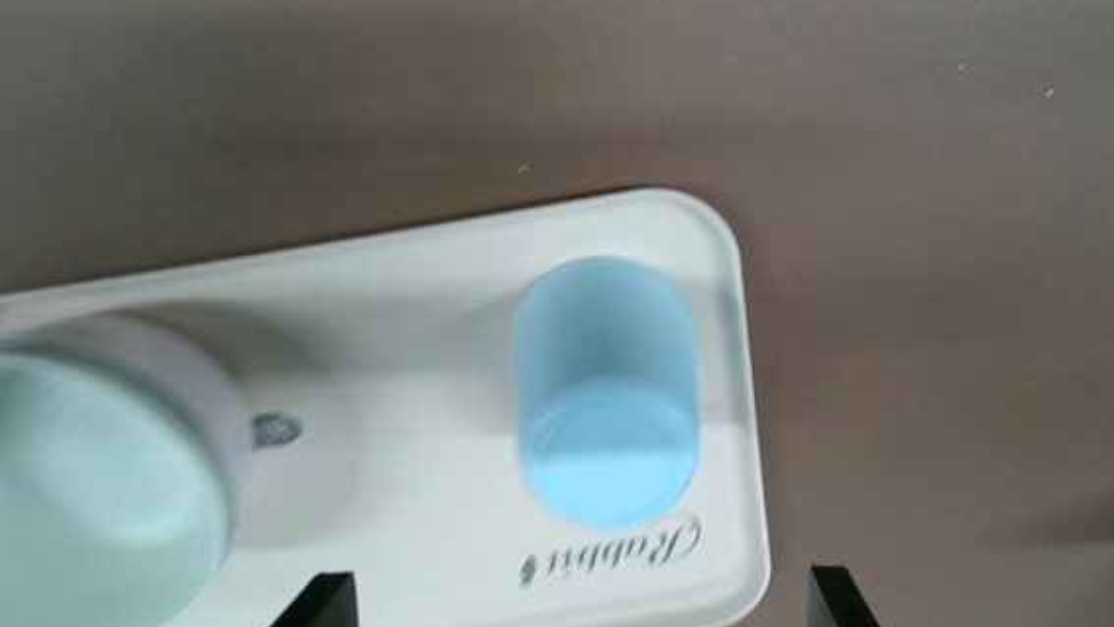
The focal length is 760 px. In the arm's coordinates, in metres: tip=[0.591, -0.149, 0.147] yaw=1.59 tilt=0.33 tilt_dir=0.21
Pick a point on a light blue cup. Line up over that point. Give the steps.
Light blue cup: at (604, 344)
Going straight down, the gripper lands at: (583, 426)
Error right in the picture ≈ 0.007 m
Error up in the picture ≈ 0.014 m
Picture right, in the arm's axes = (cos(yaw), sin(yaw)) = (cos(1.59), sin(1.59)) = (-0.019, 1.000)
Picture up, in the arm's axes = (-sin(yaw), cos(yaw)) = (-1.000, -0.019)
Move = error right × picture right + error up × picture up = 0.007 × (-0.019, 1.000) + 0.014 × (-1.000, -0.019) = (-0.014, 0.007) m
Goal = tip + move = (0.591, -0.149) + (-0.014, 0.007) = (0.577, -0.142) m
Length of the move = √((-0.014)² + 0.007²) = 0.016 m
Lined up already (within 0.02 m)? 0.016 < 0.02, so yes
